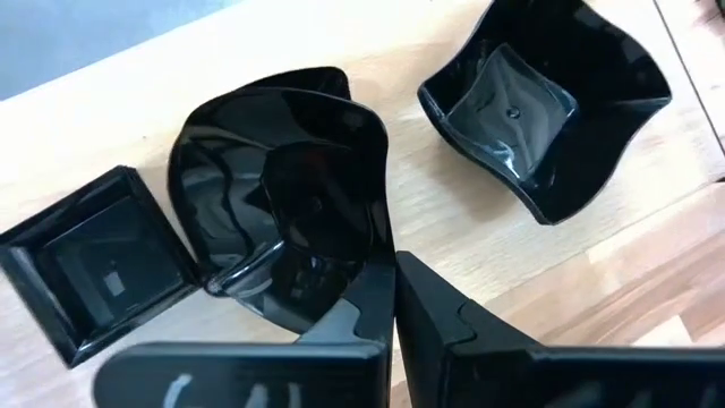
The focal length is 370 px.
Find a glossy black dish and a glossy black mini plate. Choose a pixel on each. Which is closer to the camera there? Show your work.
Glossy black dish: at (539, 102), depth ≈ 19.1 cm
Glossy black mini plate: at (96, 261), depth ≈ 15.8 cm
Compare the depths: 15.8 < 19.1
Closer to the camera: glossy black mini plate
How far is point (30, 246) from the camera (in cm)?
15.3
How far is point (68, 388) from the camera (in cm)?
17.1
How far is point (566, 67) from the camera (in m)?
0.186
